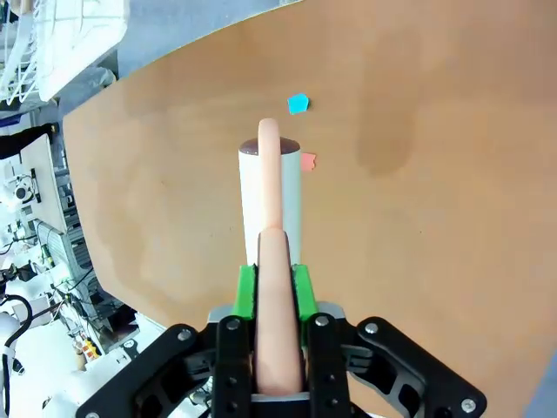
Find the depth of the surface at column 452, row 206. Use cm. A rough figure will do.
Looks like 29 cm.
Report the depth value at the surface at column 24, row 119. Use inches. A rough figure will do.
Depth: 151 in.
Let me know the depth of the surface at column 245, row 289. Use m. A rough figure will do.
0.14 m from the camera.
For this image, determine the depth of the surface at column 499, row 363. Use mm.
Maybe 287 mm.
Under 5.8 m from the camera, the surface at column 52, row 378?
yes
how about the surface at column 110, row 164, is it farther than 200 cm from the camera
no
